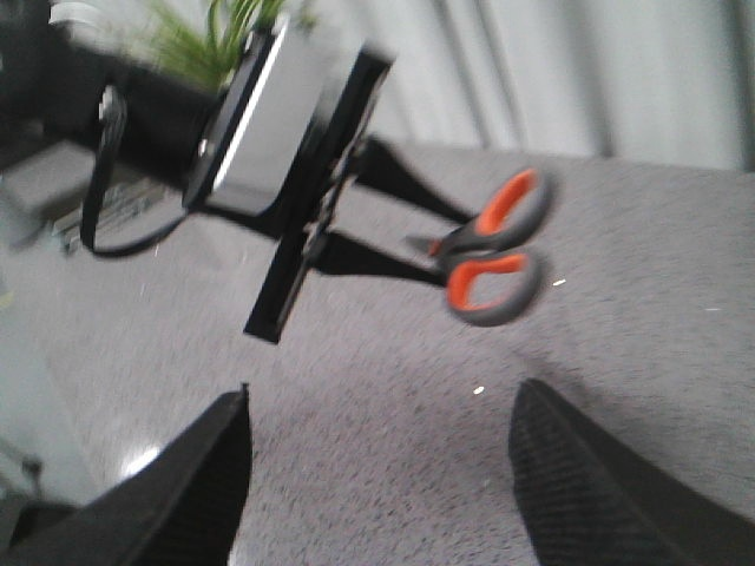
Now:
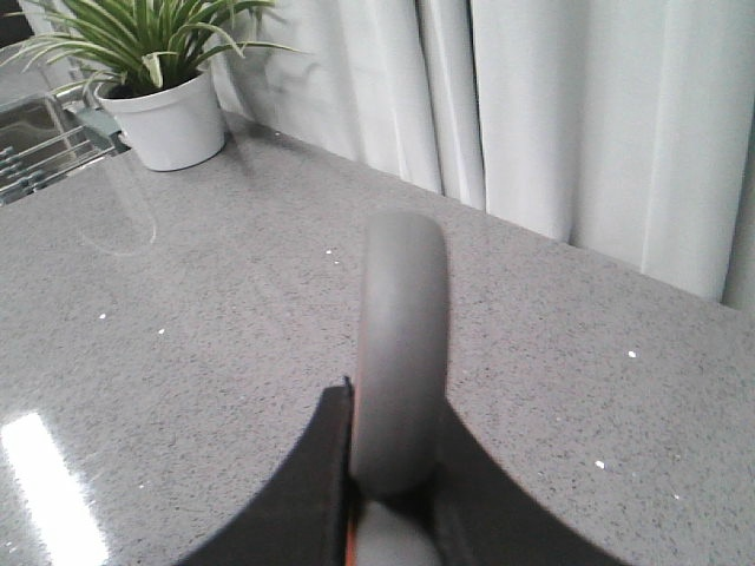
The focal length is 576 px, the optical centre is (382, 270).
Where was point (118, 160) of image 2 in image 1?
hidden
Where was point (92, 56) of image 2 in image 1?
hidden
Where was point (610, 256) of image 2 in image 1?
[644, 160]
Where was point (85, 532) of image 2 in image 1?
hidden
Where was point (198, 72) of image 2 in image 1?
hidden
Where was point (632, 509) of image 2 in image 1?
[669, 326]
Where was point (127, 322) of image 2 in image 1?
[230, 285]
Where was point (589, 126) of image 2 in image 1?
[600, 44]
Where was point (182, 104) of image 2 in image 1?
hidden
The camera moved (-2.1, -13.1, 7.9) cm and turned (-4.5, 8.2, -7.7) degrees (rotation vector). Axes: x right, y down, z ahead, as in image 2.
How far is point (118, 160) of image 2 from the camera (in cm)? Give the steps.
In image 1: hidden, so can't triangulate
Estimated depth ≈ 102.0 cm
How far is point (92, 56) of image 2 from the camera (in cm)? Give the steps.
In image 1: hidden, so can't triangulate
Estimated depth ≈ 85.8 cm
